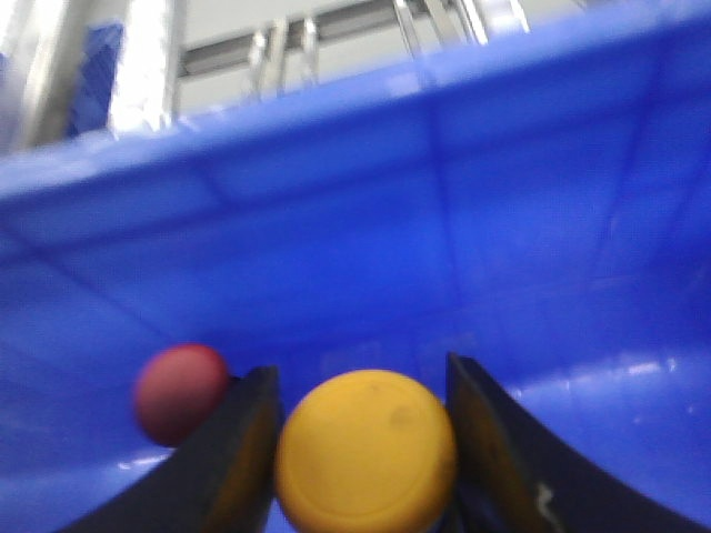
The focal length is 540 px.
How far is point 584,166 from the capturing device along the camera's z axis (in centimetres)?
19.1

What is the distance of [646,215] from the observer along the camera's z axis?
0.223 meters

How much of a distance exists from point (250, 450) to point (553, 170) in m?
0.146

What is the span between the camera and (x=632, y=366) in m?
0.263

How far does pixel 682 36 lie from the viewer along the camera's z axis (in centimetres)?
14.5

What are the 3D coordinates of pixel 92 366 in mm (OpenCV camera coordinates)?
(-141, 59, 290)

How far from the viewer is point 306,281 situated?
0.233 metres

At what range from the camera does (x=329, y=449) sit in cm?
9.2

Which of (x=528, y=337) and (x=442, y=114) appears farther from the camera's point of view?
(x=528, y=337)

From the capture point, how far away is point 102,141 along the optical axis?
165 millimetres

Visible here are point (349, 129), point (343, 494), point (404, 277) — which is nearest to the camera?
point (343, 494)

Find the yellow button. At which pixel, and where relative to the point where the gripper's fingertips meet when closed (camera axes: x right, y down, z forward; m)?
[367, 450], offset (0.000, 0.001, -0.025)

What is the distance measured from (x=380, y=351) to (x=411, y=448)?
195 mm

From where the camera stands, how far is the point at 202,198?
0.585ft

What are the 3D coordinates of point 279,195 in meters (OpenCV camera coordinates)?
(-0.027, -0.020, 0.183)

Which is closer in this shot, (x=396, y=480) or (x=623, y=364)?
(x=396, y=480)

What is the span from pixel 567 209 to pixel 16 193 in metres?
0.190

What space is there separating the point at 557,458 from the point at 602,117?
12.6cm
